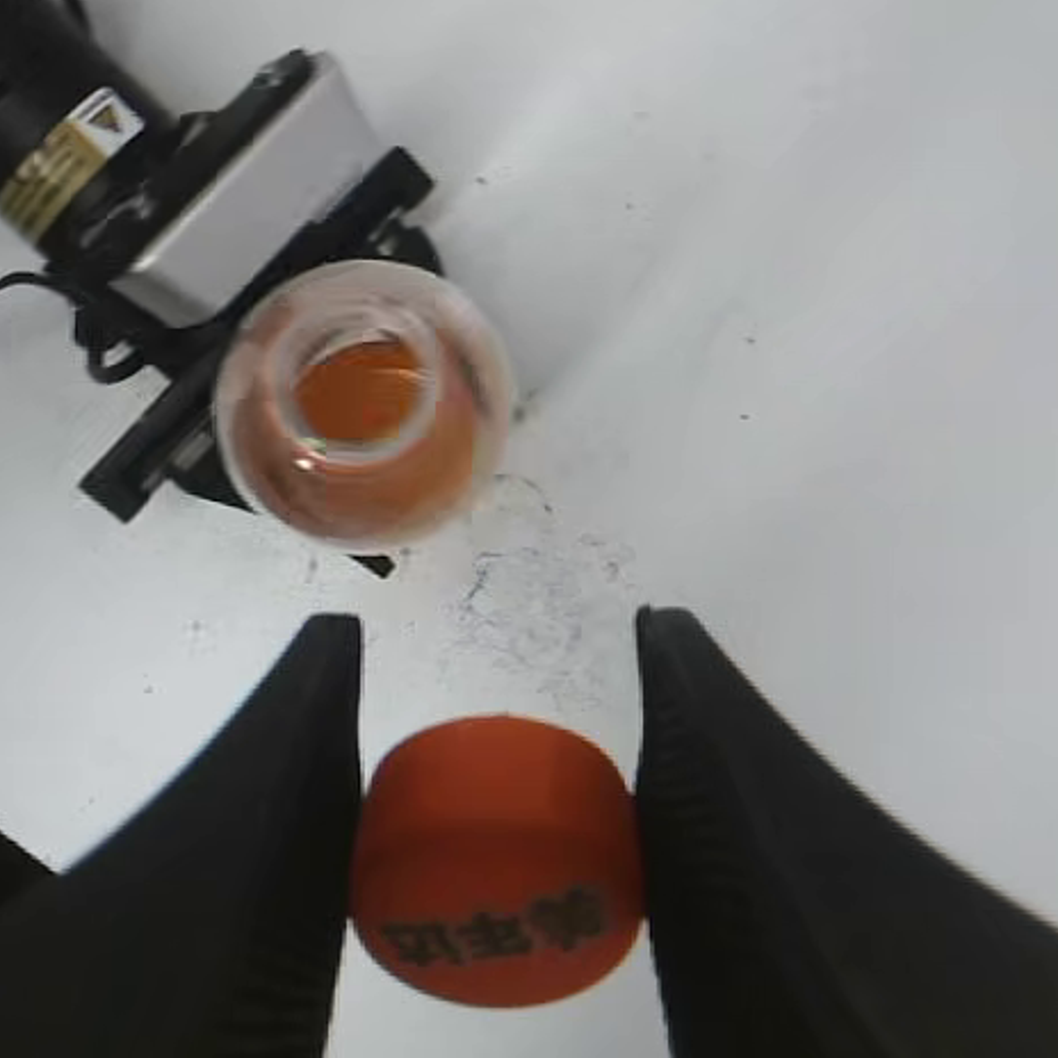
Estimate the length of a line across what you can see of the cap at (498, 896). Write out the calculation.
Actual span: about 3.0 cm
Endpoints: (498, 714), (498, 1008)
Span in the image = 1008 - 714 = 294 px
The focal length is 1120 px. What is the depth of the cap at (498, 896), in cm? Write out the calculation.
Depth = focal length * actual span / span in the image = 1120 * 3.0 / 294 = 11.4 cm
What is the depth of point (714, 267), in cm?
41.4
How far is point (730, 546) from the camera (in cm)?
41.2
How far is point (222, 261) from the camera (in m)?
0.27
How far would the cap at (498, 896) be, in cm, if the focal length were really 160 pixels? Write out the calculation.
Depth = focal length * actual span / span in the image = 160 * 3.0 / 294 = 1.6 cm
